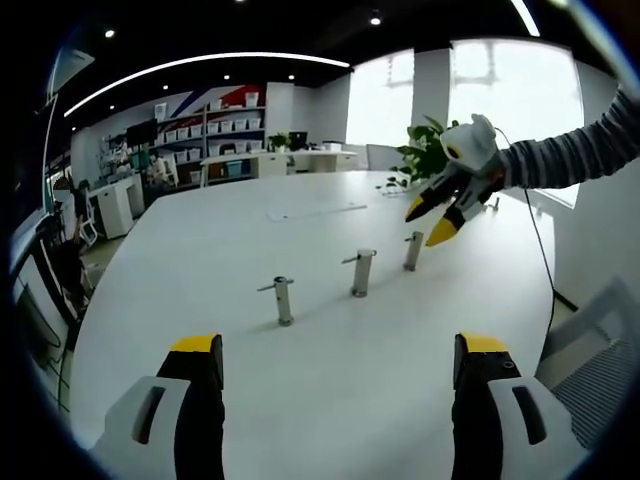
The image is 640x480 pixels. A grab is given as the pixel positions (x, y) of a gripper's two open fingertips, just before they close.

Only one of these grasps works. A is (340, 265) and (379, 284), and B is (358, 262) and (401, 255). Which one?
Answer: A

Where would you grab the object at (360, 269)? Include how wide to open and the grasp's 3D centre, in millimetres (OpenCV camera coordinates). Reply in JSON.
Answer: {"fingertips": [[331, 273], [387, 274]], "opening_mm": 74, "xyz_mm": [35, 37, 268]}

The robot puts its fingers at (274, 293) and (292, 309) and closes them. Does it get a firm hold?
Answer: Yes

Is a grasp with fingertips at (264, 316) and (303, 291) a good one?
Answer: Yes

